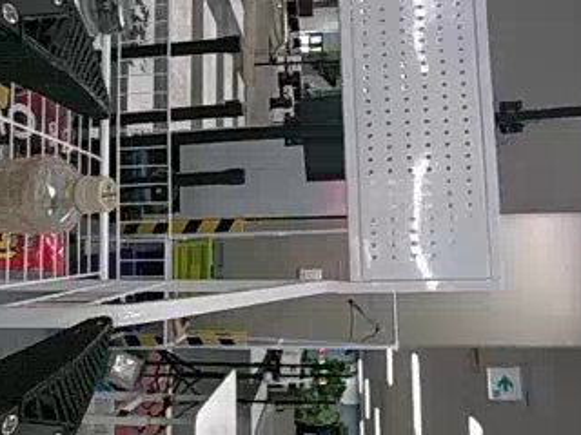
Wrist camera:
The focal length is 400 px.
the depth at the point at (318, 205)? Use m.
2.17 m
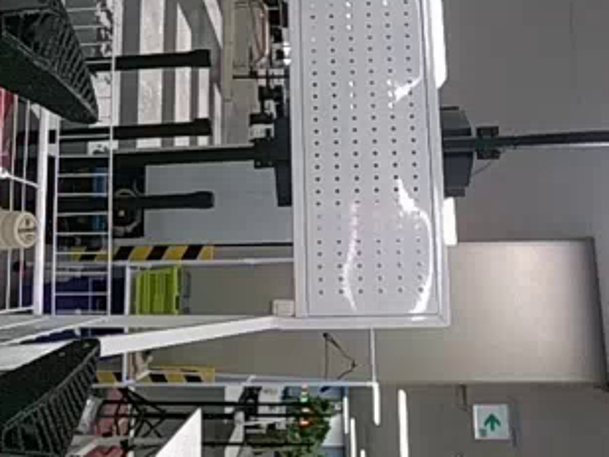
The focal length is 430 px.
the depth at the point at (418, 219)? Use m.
0.55 m
